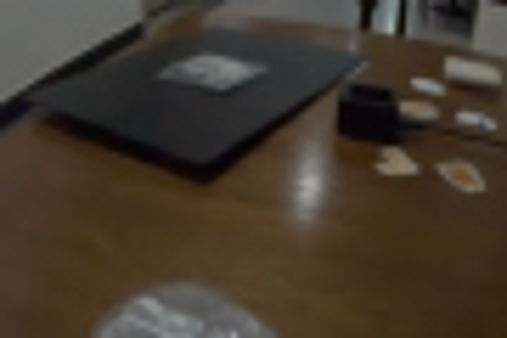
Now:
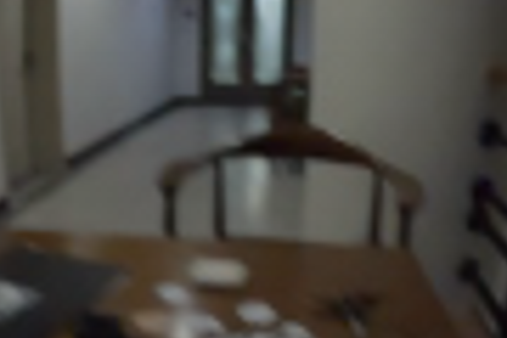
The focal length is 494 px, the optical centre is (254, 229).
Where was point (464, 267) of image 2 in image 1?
out of view
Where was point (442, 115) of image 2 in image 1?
out of view
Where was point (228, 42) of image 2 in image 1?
out of view
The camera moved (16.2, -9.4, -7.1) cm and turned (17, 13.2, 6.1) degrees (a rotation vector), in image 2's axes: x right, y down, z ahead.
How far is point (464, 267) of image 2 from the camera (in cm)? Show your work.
Match in image 1: out of view, so can't triangulate
Depth ≈ 163.1 cm
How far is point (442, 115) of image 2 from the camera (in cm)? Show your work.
Match in image 1: out of view, so can't triangulate
Depth ≈ 146.7 cm
